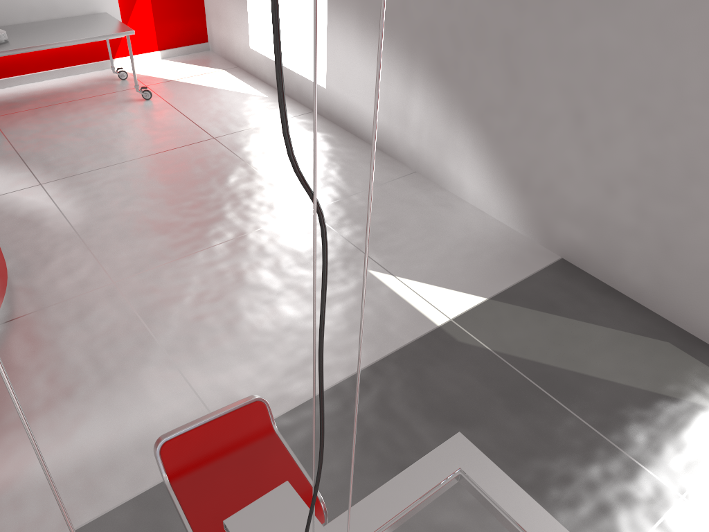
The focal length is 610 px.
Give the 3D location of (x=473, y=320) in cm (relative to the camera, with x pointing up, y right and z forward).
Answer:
(-33, 72, 373)

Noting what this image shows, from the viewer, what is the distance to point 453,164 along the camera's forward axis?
4.83 meters

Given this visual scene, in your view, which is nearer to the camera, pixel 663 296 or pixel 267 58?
pixel 663 296

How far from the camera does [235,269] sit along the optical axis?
4.04 metres

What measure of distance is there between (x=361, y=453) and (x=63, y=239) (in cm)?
264

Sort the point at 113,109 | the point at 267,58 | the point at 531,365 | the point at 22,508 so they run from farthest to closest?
1. the point at 267,58
2. the point at 113,109
3. the point at 531,365
4. the point at 22,508

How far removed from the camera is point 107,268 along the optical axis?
13.1 ft

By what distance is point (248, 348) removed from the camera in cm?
346

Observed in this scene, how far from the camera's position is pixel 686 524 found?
2715mm

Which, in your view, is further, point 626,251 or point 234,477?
point 626,251

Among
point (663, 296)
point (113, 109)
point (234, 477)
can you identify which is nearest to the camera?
point (234, 477)

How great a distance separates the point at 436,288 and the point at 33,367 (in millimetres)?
2381

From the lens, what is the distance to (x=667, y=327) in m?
3.75

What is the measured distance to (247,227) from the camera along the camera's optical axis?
4.43 metres

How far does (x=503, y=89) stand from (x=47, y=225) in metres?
3.33

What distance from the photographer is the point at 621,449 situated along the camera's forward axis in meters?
3.02

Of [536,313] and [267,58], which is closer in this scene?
[536,313]

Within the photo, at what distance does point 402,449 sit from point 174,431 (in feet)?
4.38

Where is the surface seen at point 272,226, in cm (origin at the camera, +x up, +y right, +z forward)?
(29, -60, 446)

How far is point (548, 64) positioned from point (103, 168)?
351 cm

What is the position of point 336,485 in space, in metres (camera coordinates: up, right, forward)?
(-1.00, -0.08, 2.80)

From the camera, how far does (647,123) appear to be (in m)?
3.48

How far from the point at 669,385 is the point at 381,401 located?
161 cm
